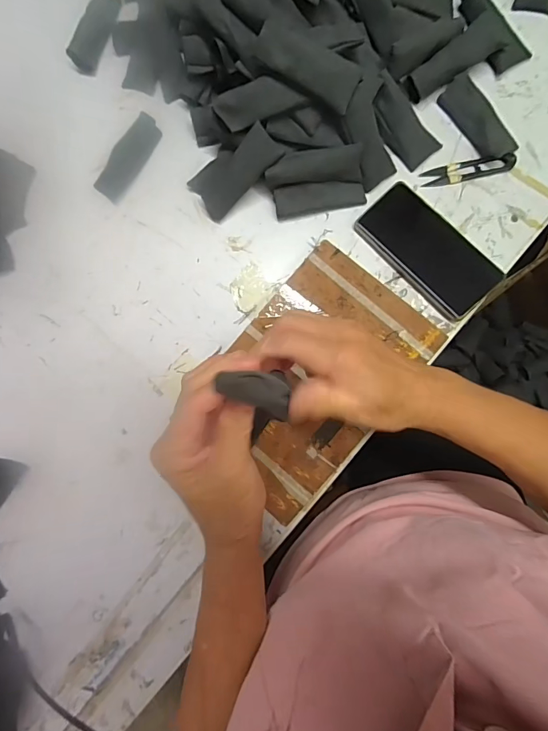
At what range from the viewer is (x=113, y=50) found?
1.743 ft

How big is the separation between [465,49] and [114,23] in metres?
0.433

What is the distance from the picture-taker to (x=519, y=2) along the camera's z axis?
1.557ft

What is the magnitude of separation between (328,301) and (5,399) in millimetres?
407

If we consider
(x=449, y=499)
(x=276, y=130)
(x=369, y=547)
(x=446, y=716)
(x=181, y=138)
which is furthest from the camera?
(x=181, y=138)

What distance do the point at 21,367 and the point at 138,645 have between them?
13.85 inches

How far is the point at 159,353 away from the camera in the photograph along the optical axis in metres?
0.490

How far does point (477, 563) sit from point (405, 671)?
87 millimetres

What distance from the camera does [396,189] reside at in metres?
0.470

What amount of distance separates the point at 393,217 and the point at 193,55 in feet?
0.942

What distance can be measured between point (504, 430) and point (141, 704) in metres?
0.481

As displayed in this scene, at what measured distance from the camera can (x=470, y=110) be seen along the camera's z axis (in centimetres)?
46.1

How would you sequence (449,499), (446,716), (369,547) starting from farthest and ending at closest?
(449,499)
(369,547)
(446,716)

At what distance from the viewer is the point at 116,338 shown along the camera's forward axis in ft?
1.636

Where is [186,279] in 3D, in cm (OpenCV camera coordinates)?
(-10.5, -10.3, 49.7)

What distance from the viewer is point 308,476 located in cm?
44.7

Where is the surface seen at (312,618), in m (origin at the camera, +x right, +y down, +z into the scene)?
(0.027, 0.182, 0.297)

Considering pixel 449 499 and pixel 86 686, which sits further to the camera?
pixel 86 686

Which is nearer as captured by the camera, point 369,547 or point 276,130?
point 369,547

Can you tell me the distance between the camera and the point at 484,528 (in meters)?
0.316

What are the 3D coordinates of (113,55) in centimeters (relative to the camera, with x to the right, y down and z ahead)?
(-20.6, -39.9, 53.2)

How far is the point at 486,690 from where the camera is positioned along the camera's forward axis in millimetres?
206

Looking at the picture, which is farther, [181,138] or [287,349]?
[181,138]
